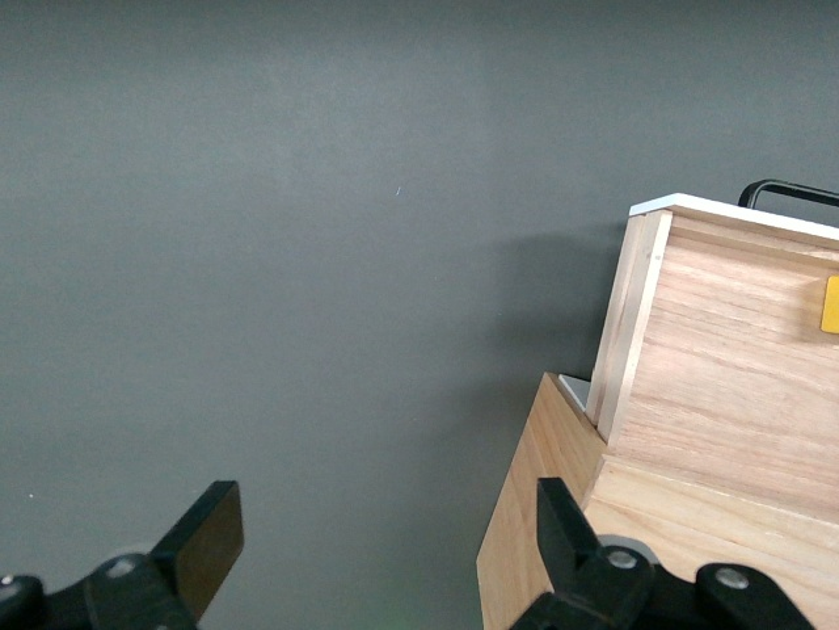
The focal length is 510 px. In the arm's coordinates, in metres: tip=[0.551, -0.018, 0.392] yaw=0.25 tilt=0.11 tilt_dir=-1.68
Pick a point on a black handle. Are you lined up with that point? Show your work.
Black handle: at (779, 187)
Where the gripper would land: (427, 308)
Gap right in the picture ≈ 0.290 m
Gap up in the picture ≈ 0.116 m
Picture right, in the arm's axes = (cos(yaw), sin(yaw)) = (cos(0.25), sin(0.25)) = (0.969, 0.247)
Picture up, in the arm's axes = (-sin(yaw), cos(yaw)) = (-0.247, 0.969)
Move = gap right × picture right + gap up × picture up = 0.290 × (0.969, 0.247) + 0.116 × (-0.247, 0.969) = (0.252, 0.184) m
New position = tip + move = (0.551, -0.018) + (0.252, 0.184) = (0.803, 0.166) m
Distance to move = √(0.252² + 0.184²) = 0.312 m
Lined up (within 0.02 m)? 0.312 ≥ 0.02, so no
